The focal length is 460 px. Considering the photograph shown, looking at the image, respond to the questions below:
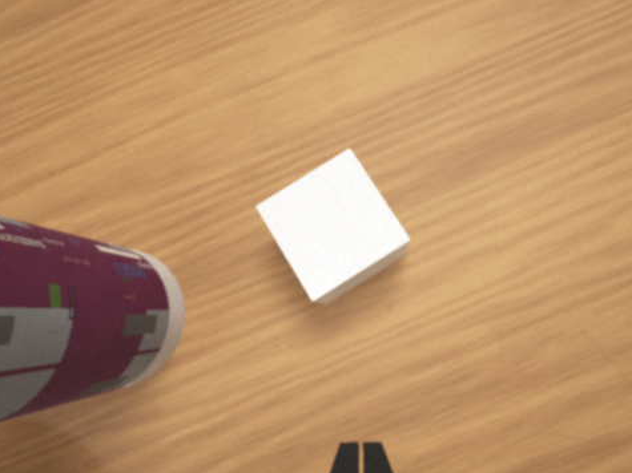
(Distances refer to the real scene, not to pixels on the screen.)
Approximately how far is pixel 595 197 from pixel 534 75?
2.51 inches

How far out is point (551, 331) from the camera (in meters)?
0.187

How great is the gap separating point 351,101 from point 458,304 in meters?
0.107

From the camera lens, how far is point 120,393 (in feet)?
0.698

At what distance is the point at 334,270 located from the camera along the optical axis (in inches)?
6.49

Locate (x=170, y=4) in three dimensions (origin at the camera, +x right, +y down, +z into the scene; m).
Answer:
(-0.073, -0.119, 0.243)

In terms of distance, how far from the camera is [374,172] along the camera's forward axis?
21.1cm

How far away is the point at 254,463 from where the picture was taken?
0.651 ft

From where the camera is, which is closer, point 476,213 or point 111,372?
point 111,372

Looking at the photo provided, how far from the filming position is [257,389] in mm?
203

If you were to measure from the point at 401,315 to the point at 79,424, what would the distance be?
0.150 metres

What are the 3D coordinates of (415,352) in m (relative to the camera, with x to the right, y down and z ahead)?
(0.043, 0.050, 0.195)

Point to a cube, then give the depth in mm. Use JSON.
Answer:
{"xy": [334, 227], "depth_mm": 167}

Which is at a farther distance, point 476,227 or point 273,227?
point 476,227

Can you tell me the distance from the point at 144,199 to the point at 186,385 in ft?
0.291

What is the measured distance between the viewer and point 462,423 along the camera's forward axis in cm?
18.7

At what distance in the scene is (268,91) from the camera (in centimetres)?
22.6
